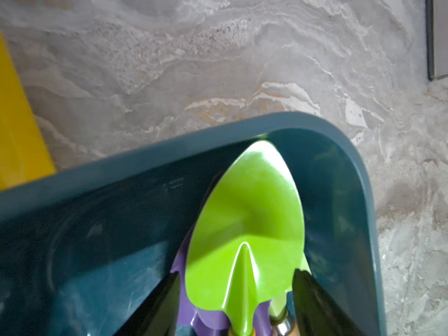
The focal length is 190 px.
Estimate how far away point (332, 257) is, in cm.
12.0
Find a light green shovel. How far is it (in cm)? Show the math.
Location: (246, 245)
Edge pixels: (202, 308), (292, 179)
Size in pixels = √((292 − 202)² + (308 − 179)²) = 157 px
Actual size ≈ 8.8 cm
Depth = focal length × actual size / size in pixels = 190 × 8.8 / 157 = 10.6 cm
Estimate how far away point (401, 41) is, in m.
0.194
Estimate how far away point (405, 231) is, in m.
0.236
